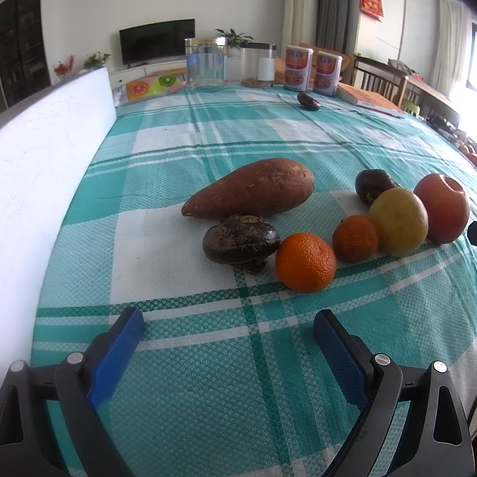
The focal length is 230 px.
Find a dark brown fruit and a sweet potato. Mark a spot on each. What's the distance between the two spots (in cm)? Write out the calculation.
Dark brown fruit: pixel (243, 241), depth ≈ 11.6 cm
Sweet potato: pixel (266, 187), depth ≈ 13.9 cm
Gap in the image plane ≈ 3.8 cm
Depth gap = 13.9 − 11.6 = 2.3 cm
Total distance = √(gap in the image plane² + depth gap²) = √(3.8² + 2.3²) = 4.4 cm
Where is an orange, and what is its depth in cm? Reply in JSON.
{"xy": [305, 260], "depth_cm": 11.1}
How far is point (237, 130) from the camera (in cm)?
26.4
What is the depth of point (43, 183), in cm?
13.2
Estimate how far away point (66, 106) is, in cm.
15.0
